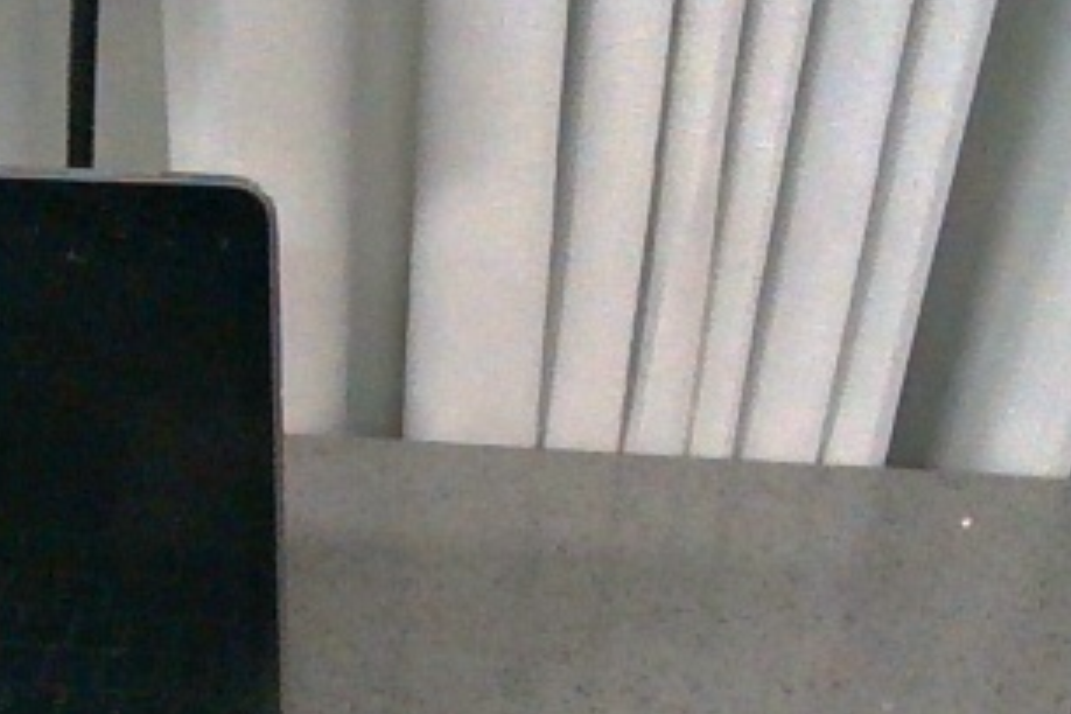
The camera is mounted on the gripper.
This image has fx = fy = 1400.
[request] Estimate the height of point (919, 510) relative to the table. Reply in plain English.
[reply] Its height is 0 millimeters.
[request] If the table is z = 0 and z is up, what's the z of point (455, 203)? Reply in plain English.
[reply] Its height is 117 millimeters.
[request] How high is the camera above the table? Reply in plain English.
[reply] The camera is at 329 millimeters.
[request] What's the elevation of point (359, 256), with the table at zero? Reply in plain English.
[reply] Its height is 78 millimeters.
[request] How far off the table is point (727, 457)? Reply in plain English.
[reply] Its height is 0 millimeters.
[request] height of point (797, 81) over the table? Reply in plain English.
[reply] It's 175 millimeters up.
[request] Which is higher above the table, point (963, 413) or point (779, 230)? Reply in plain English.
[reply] It's point (779, 230).
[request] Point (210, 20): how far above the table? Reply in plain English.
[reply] It's 187 millimeters up.
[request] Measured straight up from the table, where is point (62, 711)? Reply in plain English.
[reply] Its height is 48 millimeters.
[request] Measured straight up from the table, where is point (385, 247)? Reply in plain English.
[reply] It's 82 millimeters up.
